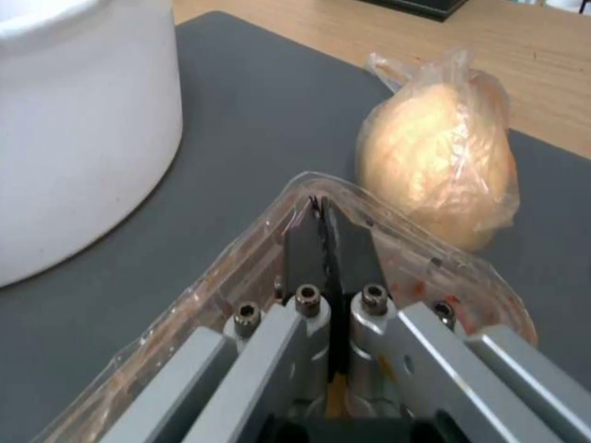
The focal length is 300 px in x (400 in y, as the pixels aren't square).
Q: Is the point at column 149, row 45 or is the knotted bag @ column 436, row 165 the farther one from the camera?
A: The point at column 149, row 45
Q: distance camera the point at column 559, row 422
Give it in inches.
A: About 2.4 in
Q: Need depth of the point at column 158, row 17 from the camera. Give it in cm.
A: About 16.8 cm
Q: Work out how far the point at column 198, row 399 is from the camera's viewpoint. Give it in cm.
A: About 6.8 cm
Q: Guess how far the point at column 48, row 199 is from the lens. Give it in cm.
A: About 14.5 cm
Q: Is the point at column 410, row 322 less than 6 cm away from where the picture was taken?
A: No
